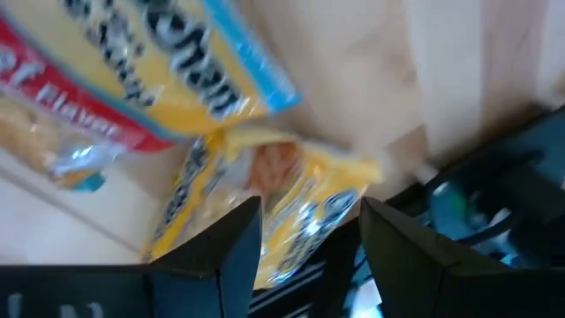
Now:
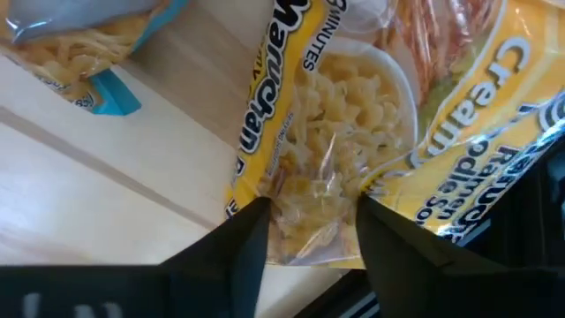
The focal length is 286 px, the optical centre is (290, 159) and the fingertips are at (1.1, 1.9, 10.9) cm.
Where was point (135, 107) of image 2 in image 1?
[99, 185]
